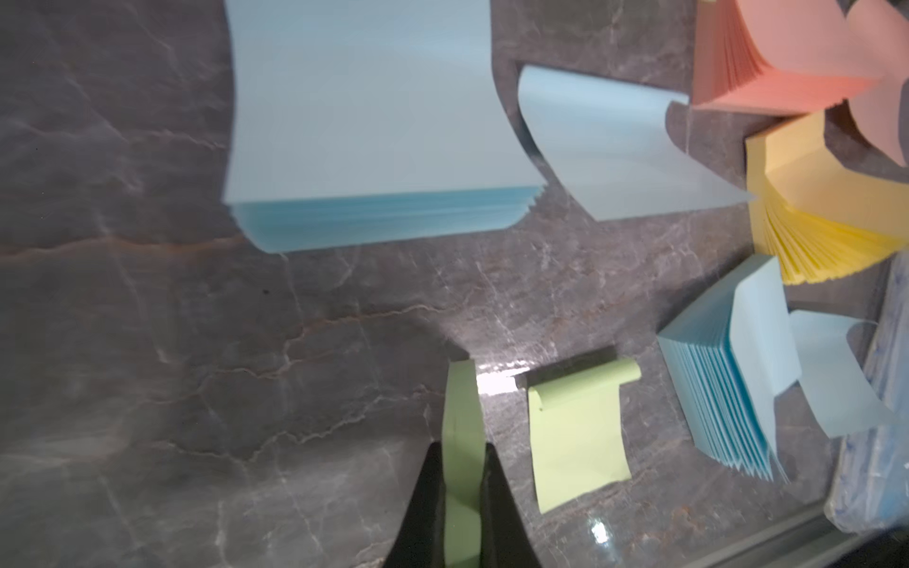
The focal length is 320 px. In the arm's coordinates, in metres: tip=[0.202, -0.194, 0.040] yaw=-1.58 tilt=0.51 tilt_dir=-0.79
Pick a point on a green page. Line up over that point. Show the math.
Green page: at (575, 409)
Going straight down, the gripper lands at: (433, 410)
Gap right in the picture ≈ 0.066 m
Gap up in the picture ≈ -0.010 m
Picture right, in the arm's axes = (cos(yaw), sin(yaw)) = (cos(-1.58), sin(-1.58)) = (-0.009, -1.000)
Picture up, in the arm's axes = (-sin(yaw), cos(yaw)) = (1.000, -0.009)
Move = gap right * picture right + gap up * picture up = 0.066 * (-0.009, -1.000) + (-0.010) * (1.000, -0.009) = (-0.011, -0.066) m
Target = tip + move = (0.202, -0.194) + (-0.011, -0.066) = (0.191, -0.260) m
Distance to move = sqrt((-0.011)^2 + (-0.066)^2) = 0.067 m
Lined up to begin with (within 0.02 m)? 0.067 >= 0.02, so no
